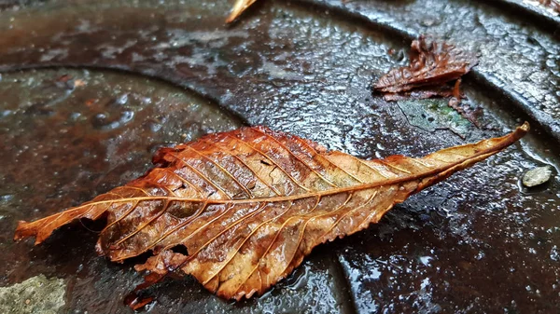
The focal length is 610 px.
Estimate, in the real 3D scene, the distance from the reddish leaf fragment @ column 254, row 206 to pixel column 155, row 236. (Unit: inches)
1.0 in

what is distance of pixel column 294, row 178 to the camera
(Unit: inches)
6.4 in

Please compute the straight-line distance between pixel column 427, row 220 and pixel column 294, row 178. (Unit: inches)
1.5 in

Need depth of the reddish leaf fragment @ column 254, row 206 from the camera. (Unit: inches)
6.2 in

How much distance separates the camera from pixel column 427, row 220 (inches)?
6.6 in

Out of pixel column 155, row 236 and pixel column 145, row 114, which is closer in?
Pixel column 155, row 236

